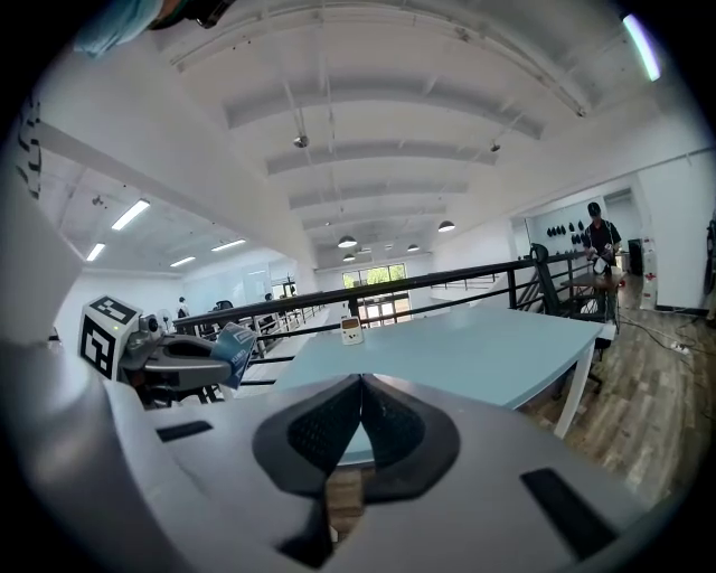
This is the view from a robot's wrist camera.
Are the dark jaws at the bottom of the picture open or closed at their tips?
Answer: closed at the tips
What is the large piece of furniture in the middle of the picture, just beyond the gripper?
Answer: It is a table with a light blue top.
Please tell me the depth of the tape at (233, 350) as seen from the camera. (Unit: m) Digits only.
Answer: 0.19
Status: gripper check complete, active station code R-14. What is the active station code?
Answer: The active station code is R-14.
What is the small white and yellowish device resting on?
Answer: the light blue table
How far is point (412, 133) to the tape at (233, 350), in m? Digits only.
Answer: 4.24
